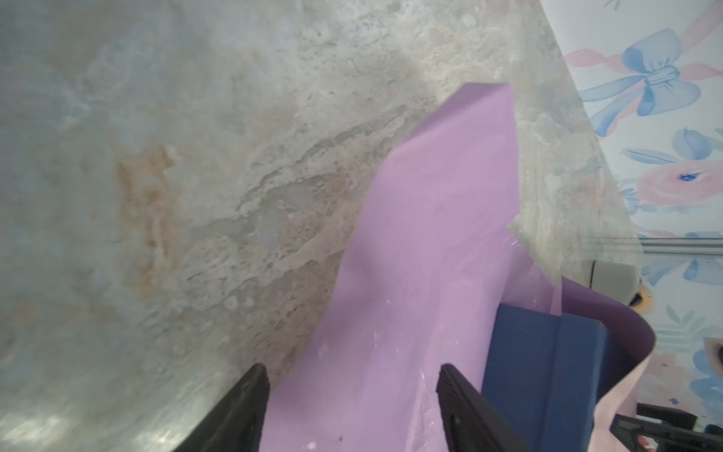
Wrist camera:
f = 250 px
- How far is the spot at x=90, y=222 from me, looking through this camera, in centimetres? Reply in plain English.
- The depth of the spot at x=90, y=222 is 9.3 centimeters.
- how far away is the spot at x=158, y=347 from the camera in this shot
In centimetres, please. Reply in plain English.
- Along the camera's viewing axis, the spot at x=158, y=347 is 10.3 centimeters out.
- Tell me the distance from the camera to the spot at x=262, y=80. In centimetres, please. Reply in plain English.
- The scene depth at the spot at x=262, y=80 is 12.7 centimeters.
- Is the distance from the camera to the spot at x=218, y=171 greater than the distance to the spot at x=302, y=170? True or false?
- false
